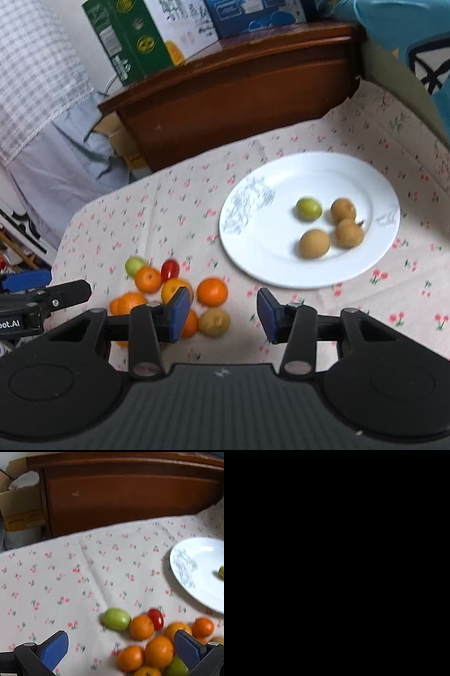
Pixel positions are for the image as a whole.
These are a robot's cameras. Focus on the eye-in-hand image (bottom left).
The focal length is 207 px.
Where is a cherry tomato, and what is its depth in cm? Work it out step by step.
Position in the image: (156, 618)
Edge pixels: (152, 608), (162, 628)
Span in the image = √((162 - 152)² + (628 - 608)²) = 22 px
Actual span ≈ 2.9 cm
Depth = focal length · actual span / span in the image = 207 · 2.9 / 22 = 27.3 cm
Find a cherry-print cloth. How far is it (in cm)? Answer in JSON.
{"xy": [54, 581], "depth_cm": 31.4}
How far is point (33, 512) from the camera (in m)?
0.531
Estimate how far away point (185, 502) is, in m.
0.479
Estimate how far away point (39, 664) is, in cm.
7.8
